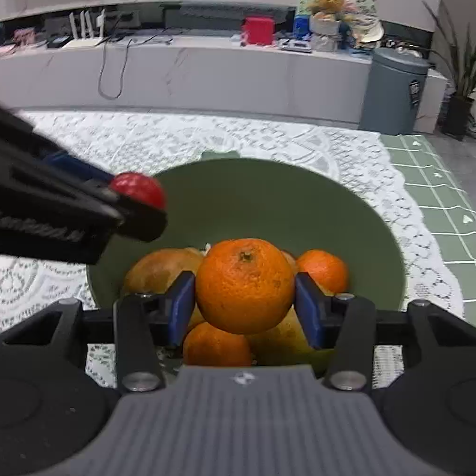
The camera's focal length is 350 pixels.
If this image were rotated a full 360 degrees, on which side of the orange at 244,277 would the tomato at 137,186 be, right or left?
=> left
If the grey bin at 396,75 were slid sideways to the farther side edge of the photo, which edge would it reach, right or left?
=> left
To pan the camera from the orange at 244,277 toward the tomato at 137,186, which way should it turn, left or right?
=> left
Which half of the photo would a careless crop have to discard to lose the grey bin at 396,75, left or right?
=> right
